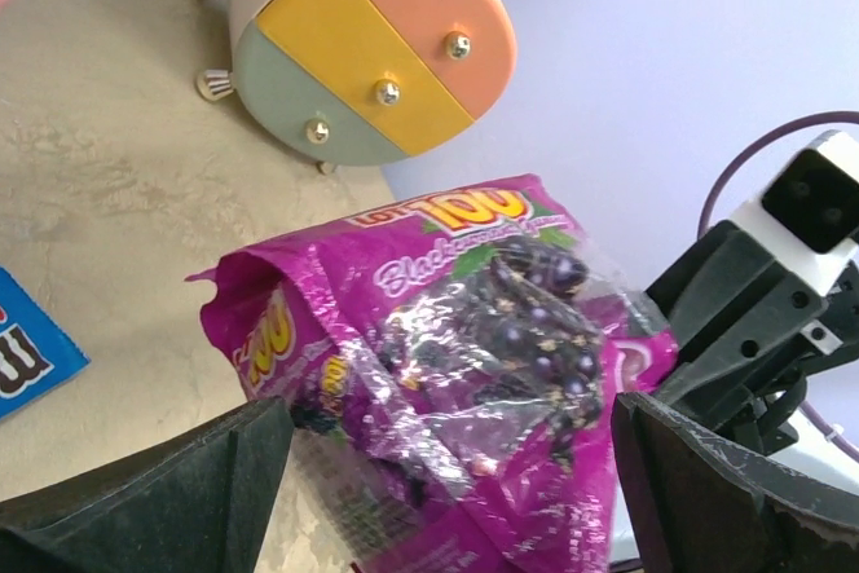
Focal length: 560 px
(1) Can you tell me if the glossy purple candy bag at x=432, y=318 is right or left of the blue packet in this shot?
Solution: right
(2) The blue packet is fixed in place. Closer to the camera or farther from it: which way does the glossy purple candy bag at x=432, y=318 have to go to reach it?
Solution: farther
